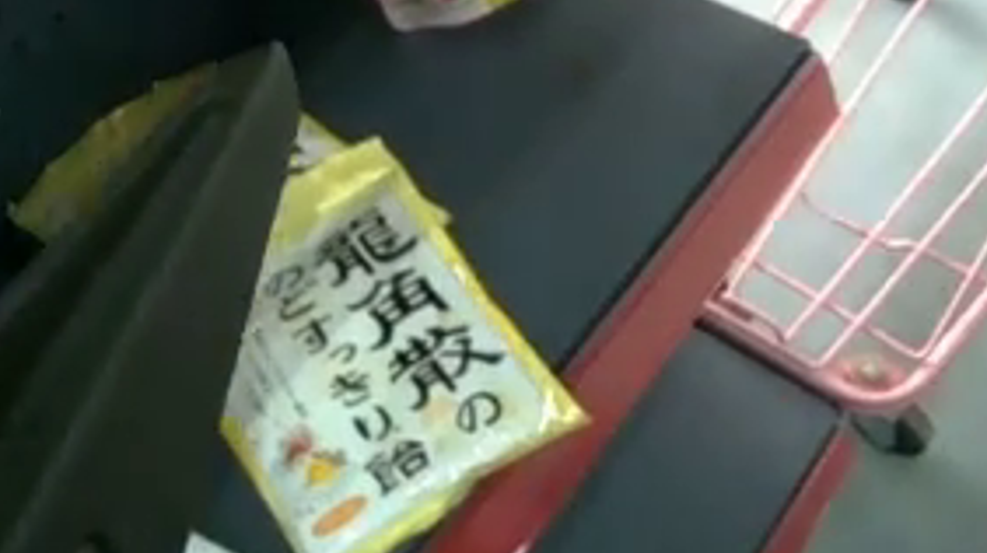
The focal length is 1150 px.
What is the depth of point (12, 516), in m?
0.07
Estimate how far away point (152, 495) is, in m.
0.09
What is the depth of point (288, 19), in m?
0.66
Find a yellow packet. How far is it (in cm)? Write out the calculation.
Pixel: (393, 397)
Opposite edges: (236, 454), (474, 276)
Apparent span = √((474 − 236)² + (454 − 276)²) = 297 px
Actual span ≈ 12.4 cm
Distance = focal length × actual span ÷ apparent span = 1150 × 12.4 ÷ 297 = 48.0 cm
